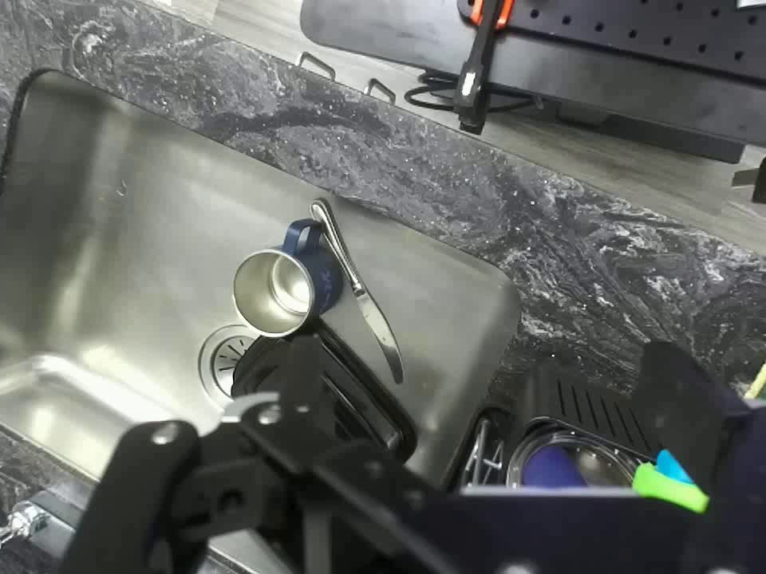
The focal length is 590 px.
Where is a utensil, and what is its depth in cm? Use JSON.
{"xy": [321, 212], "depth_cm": 65.0}
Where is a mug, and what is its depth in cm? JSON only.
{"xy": [278, 301], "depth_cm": 65.8}
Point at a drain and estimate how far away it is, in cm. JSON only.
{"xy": [226, 345], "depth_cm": 72.1}
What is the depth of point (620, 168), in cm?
131.7
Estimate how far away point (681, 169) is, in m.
1.290
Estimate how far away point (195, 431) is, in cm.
11.0
